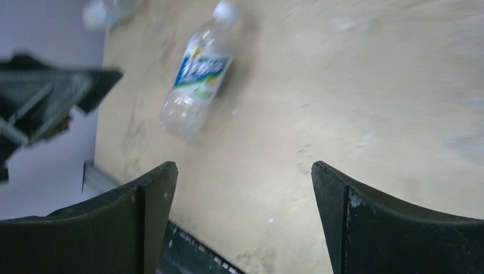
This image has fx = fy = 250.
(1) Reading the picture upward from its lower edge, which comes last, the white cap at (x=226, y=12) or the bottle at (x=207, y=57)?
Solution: the white cap
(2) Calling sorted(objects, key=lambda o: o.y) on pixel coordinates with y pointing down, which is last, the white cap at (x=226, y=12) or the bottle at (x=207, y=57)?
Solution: the bottle
